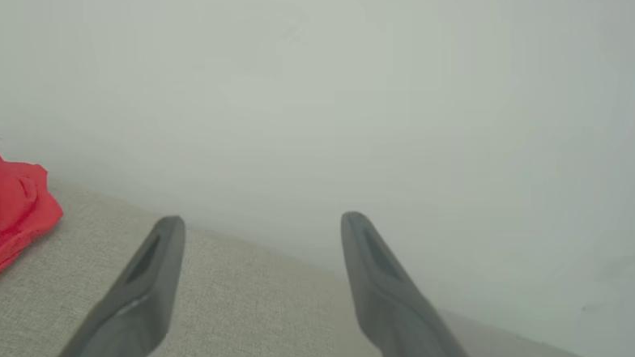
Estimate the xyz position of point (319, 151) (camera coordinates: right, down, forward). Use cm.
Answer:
(0.2, -4.2, 64.3)

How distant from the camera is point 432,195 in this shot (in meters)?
0.690

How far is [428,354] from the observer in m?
0.066

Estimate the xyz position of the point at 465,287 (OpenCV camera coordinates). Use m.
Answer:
(0.280, 0.209, 0.770)

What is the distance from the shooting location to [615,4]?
603mm

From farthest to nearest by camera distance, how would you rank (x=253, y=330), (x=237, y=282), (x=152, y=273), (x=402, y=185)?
(x=402, y=185), (x=237, y=282), (x=253, y=330), (x=152, y=273)

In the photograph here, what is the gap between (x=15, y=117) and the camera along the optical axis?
58.2 cm

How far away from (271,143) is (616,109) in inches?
21.68

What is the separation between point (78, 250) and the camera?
346 millimetres

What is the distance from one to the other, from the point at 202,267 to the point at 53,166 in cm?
39.6

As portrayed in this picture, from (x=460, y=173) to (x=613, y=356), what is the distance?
0.600 meters

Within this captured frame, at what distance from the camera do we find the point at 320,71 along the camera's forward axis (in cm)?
60.0

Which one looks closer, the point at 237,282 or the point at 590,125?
the point at 237,282

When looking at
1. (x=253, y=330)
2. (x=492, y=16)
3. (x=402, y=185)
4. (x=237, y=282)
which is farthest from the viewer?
(x=402, y=185)

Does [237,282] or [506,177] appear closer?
[237,282]

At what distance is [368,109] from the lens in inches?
24.65

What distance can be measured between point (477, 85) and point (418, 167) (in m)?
0.151

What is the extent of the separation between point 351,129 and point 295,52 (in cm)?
14.5

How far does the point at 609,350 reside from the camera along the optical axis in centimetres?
86.6

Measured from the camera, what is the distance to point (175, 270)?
3.52 inches

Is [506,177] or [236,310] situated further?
[506,177]

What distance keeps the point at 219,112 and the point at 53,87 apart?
0.838 ft

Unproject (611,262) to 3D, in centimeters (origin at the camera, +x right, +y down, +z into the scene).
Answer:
(55.3, 16.0, 77.6)
